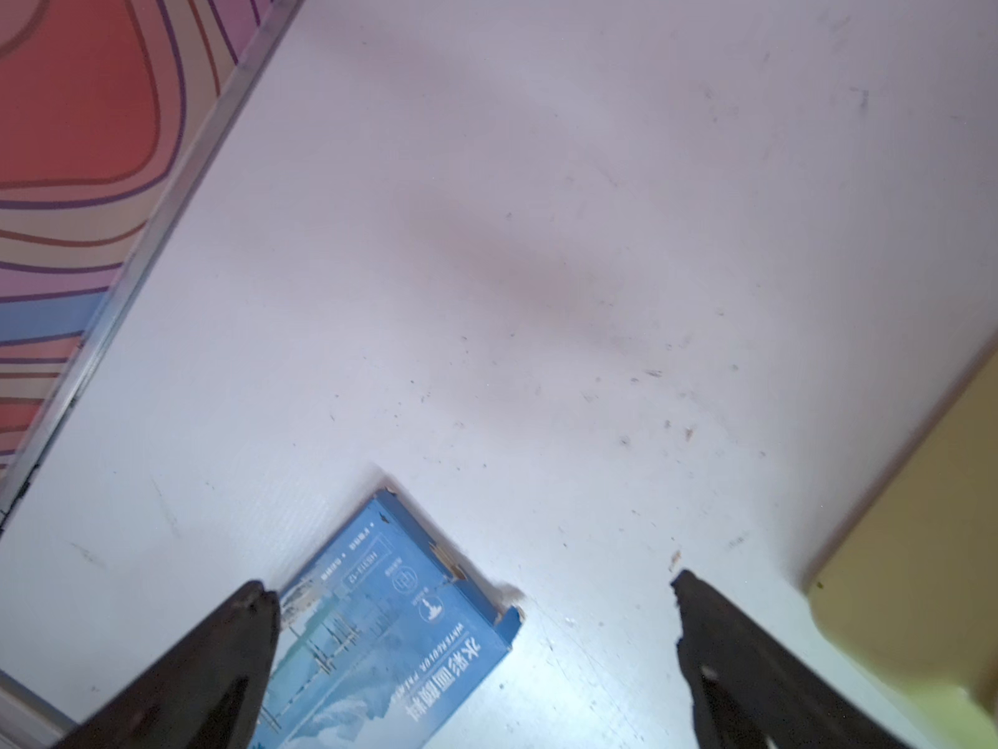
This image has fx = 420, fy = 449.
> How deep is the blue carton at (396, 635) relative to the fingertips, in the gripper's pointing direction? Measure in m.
0.067 m.
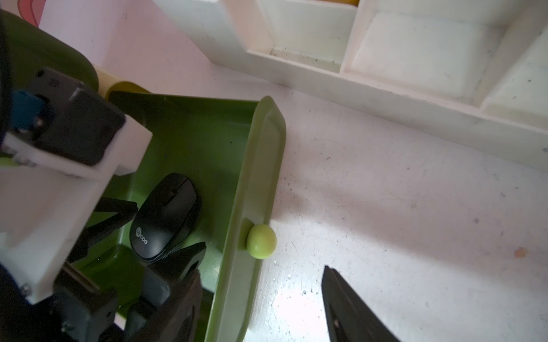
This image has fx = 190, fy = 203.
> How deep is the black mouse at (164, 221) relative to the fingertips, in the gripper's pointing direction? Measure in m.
0.096 m.
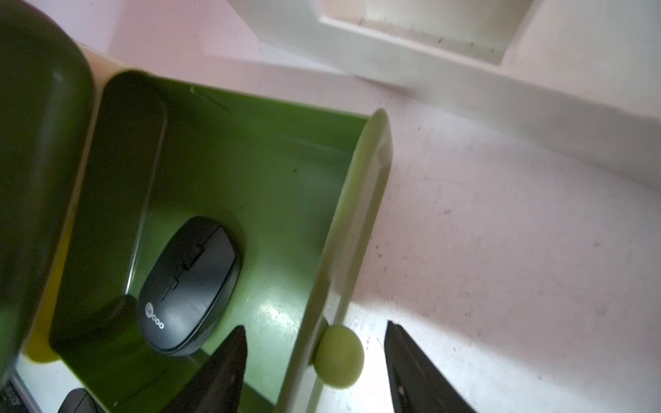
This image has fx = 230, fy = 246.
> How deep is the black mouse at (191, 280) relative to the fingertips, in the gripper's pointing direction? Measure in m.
0.065 m.
